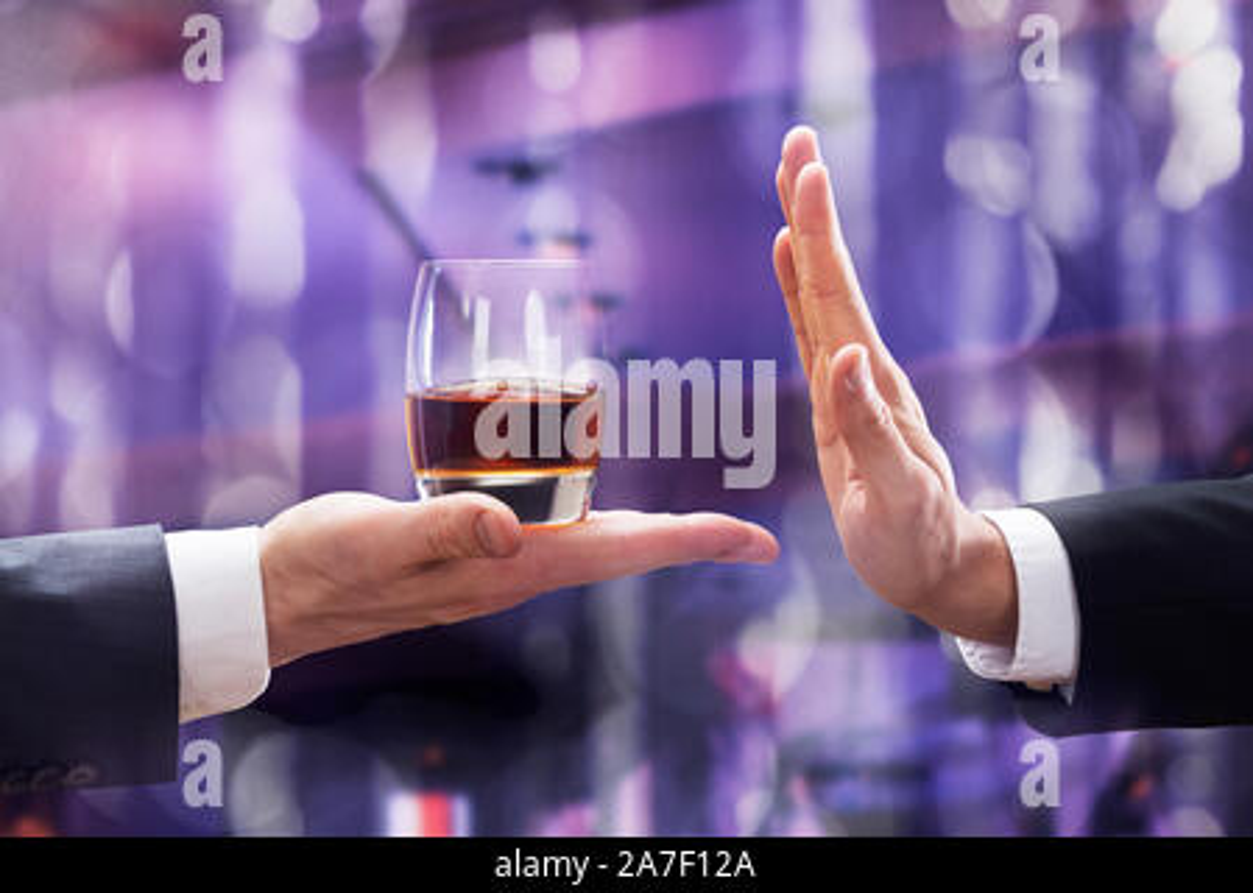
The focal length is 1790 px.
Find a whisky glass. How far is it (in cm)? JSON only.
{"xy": [506, 386], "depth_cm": 62.0}
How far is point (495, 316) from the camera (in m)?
0.629
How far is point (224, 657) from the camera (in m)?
0.663
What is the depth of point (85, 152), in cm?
84.2
